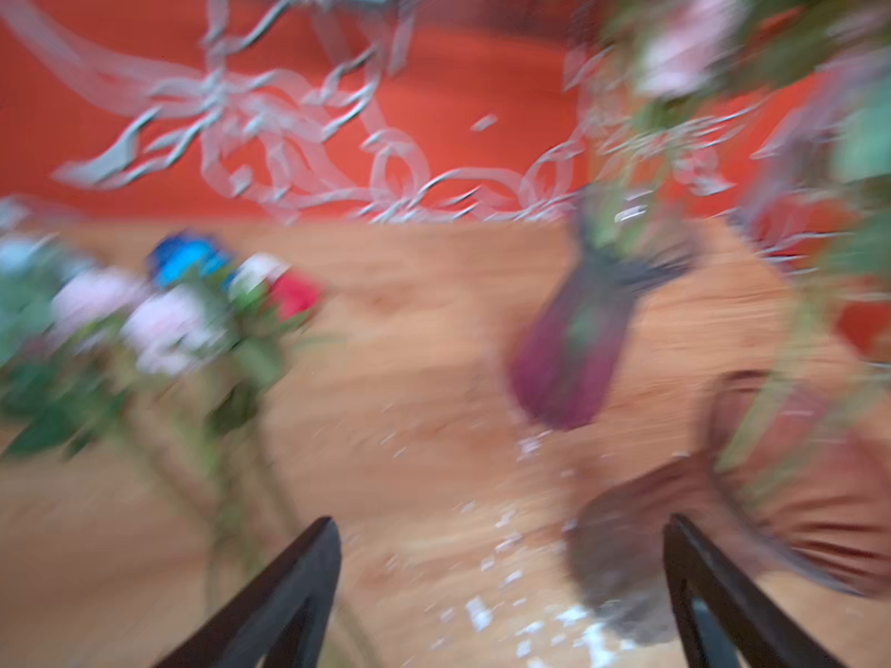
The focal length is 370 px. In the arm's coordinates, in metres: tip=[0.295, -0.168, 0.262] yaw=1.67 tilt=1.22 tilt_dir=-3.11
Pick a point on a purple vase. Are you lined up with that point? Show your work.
Purple vase: pixel (565, 360)
Spot straight below the gripper: (432, 635)
Error right in the image ≈ 0.094 m
Error up in the image ≈ 0.180 m
Image right, in the arm's axes = (cos(yaw), sin(yaw)) = (cos(1.67), sin(1.67)) = (-0.099, 0.995)
Image up, in the arm's axes = (-sin(yaw), cos(yaw)) = (-0.995, -0.099)
Move = error right × image right + error up × image up = 0.094 × (-0.099, 0.995) + 0.180 × (-0.995, -0.099) = (-0.188, 0.076) m
Goal = tip + move = (0.295, -0.168) + (-0.188, 0.076) = (0.107, -0.092) m
Length of the move = √((-0.188)² + 0.076²) = 0.203 m
Lined up (within 0.02 m)? 0.203 ≥ 0.02, so no
